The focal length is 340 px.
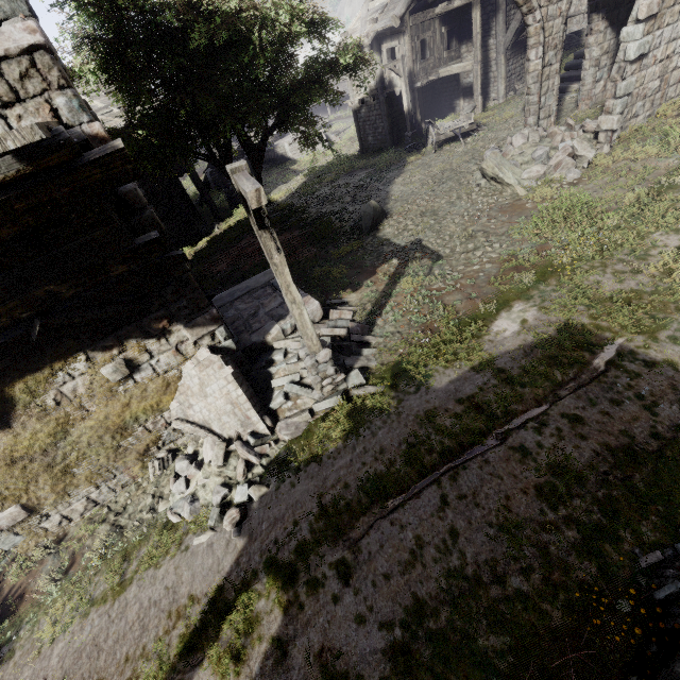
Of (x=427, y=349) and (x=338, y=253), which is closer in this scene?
(x=427, y=349)

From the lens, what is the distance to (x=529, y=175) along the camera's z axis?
1078 centimetres

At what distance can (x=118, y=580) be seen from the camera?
5957 mm

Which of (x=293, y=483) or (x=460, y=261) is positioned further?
(x=460, y=261)

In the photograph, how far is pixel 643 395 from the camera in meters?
5.15

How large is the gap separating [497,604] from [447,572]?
64 cm

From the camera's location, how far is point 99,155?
3.70m

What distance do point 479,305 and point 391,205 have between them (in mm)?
7986

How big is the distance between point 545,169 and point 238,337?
421 inches

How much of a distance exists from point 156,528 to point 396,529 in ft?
15.6

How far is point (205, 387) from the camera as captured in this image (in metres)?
7.20

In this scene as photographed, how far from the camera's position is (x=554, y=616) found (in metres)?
3.87

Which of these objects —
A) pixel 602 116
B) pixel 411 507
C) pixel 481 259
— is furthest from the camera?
pixel 602 116

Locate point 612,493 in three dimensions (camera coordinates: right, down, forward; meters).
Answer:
(3.56, 2.01, 4.45)

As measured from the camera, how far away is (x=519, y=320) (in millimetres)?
7047

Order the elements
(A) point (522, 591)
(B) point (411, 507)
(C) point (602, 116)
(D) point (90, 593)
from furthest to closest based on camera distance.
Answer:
(C) point (602, 116), (D) point (90, 593), (B) point (411, 507), (A) point (522, 591)

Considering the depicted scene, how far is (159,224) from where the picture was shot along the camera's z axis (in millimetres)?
5805

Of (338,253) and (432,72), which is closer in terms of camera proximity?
(338,253)

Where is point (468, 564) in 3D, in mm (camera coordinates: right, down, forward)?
(1667, 2925, 4426)

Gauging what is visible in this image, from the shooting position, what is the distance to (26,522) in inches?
272

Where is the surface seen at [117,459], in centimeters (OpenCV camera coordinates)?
(-479, 257, 731)

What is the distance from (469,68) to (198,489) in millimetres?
24192

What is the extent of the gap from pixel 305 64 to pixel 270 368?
11828 mm
